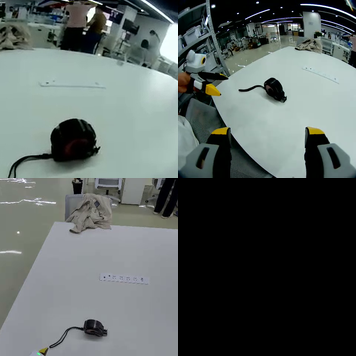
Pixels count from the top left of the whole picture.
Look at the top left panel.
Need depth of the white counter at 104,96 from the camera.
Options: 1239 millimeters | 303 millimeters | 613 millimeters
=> 613 millimeters
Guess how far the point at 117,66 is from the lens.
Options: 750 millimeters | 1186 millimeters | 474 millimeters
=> 1186 millimeters
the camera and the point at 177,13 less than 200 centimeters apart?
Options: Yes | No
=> No
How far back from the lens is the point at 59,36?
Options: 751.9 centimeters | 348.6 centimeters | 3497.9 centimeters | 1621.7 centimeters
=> 348.6 centimeters
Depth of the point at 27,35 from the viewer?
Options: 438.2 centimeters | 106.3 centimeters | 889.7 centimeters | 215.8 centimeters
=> 106.3 centimeters
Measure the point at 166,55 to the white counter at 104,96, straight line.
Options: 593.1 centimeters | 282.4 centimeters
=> 593.1 centimeters
